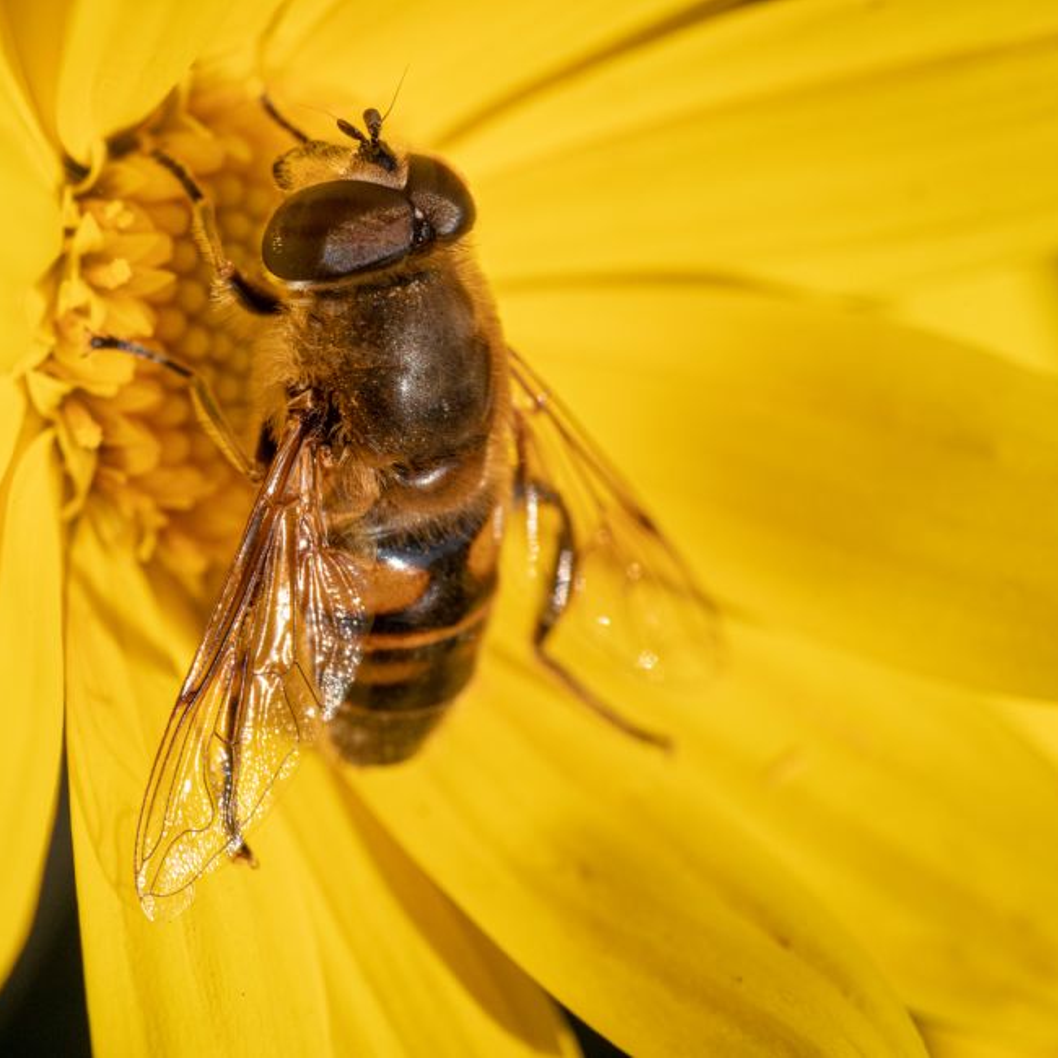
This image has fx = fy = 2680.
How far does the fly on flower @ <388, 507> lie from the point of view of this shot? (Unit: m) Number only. 0.060
